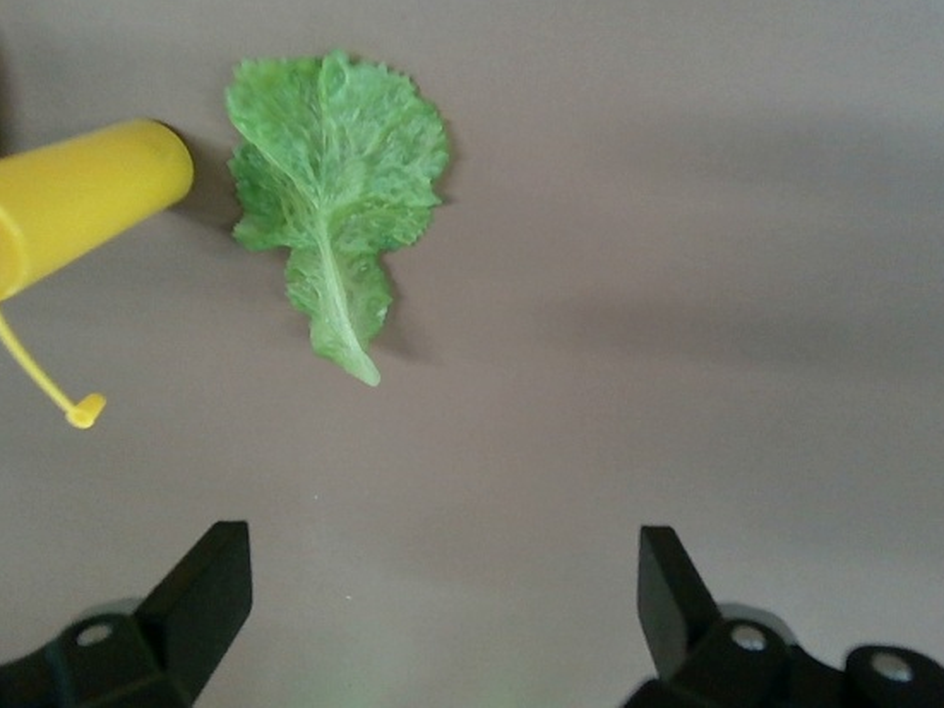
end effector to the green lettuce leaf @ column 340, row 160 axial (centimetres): 18.8
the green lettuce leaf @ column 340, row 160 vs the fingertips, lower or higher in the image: higher
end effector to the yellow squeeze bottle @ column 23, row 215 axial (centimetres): 8.9
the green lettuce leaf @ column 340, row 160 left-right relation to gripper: left
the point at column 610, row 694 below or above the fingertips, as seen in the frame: below
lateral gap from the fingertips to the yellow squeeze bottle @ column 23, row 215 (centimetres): 16.1 to the left
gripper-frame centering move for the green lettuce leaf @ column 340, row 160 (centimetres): 6.6 to the left, 11.0 up
